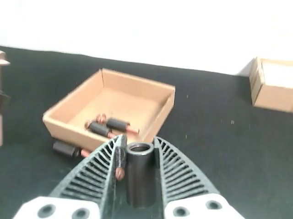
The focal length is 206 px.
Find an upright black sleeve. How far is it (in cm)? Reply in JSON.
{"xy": [140, 170], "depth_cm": 12.6}
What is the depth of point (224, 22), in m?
0.435
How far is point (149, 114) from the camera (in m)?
0.381
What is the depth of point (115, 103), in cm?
40.0
